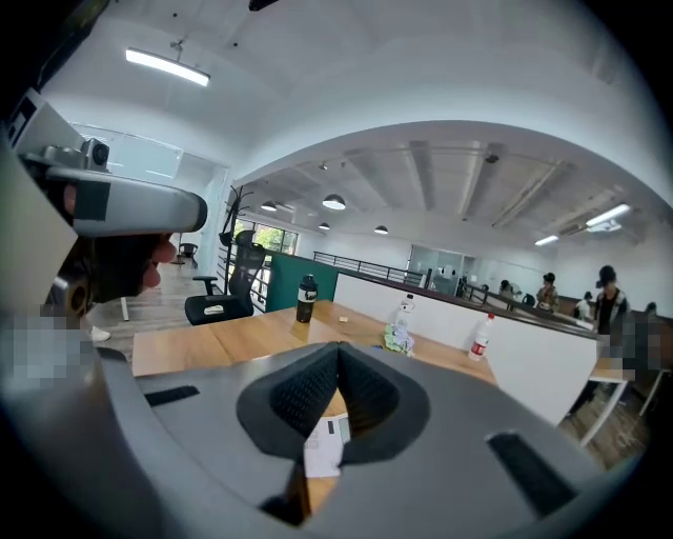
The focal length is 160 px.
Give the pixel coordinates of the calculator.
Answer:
[327,447]

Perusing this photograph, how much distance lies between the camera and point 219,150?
2.100 m

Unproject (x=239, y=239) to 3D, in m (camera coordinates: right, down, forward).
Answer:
(-0.913, -0.243, 1.332)

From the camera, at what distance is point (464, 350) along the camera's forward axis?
1.995ft

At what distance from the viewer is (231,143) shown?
219.6 centimetres

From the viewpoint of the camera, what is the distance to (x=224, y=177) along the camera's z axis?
244.8 cm

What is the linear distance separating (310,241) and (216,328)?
5509mm

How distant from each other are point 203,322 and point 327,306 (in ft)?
3.047

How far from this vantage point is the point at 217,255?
8.676 ft

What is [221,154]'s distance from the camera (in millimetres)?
2162

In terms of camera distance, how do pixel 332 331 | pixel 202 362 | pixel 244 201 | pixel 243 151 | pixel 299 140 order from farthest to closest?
1. pixel 244 201
2. pixel 243 151
3. pixel 299 140
4. pixel 332 331
5. pixel 202 362

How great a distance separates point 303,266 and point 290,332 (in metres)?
0.668

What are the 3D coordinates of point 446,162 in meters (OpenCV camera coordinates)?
(2.284, -2.166, 2.620)

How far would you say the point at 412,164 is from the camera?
3.012m

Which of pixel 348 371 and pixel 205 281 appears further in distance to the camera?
pixel 205 281

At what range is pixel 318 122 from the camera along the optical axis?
1362 millimetres

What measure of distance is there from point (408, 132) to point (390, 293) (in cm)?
116.7

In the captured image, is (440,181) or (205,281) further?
(440,181)
